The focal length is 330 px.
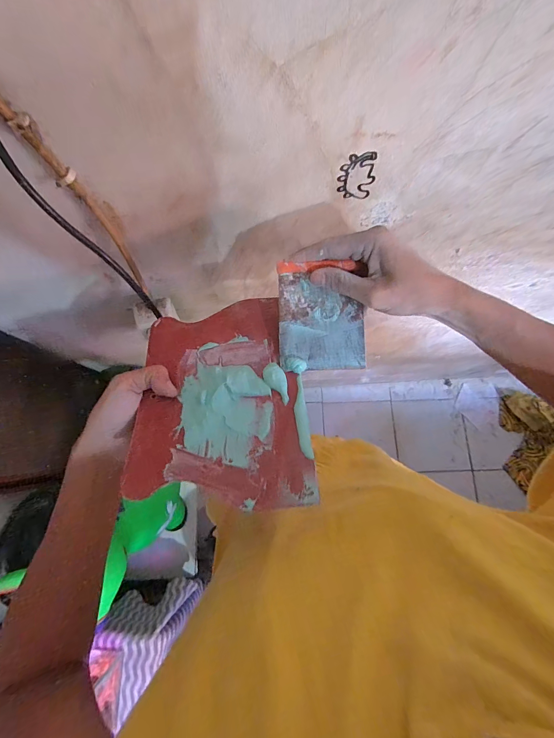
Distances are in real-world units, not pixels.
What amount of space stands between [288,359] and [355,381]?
1.154m

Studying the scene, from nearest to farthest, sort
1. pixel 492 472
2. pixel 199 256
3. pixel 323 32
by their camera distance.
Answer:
pixel 323 32, pixel 199 256, pixel 492 472

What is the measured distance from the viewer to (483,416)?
1.388m

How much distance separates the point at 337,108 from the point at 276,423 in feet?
0.820

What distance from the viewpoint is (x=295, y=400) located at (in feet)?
0.923

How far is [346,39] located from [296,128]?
0.212 feet

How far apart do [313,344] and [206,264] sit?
0.785ft

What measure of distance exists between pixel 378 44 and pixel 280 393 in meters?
0.252

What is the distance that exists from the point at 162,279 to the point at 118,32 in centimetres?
31.7

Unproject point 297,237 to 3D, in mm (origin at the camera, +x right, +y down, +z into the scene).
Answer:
(25, -161, 396)

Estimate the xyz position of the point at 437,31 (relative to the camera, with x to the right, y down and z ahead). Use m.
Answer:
(0.101, -0.213, 0.205)

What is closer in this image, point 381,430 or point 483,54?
point 483,54

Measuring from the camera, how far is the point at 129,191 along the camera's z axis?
326 mm

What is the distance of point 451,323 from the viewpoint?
0.296 meters

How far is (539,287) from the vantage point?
0.559 meters

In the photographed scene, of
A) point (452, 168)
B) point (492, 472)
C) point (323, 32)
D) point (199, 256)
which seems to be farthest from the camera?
point (492, 472)

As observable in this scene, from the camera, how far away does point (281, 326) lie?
30.5cm

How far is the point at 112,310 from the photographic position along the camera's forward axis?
55.0cm

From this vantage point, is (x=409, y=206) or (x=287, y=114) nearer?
(x=287, y=114)

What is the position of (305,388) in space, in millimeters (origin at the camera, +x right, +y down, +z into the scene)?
(125, 86, 1423)

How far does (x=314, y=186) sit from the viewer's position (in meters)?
0.323

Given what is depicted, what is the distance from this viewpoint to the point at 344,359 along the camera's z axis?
0.300m
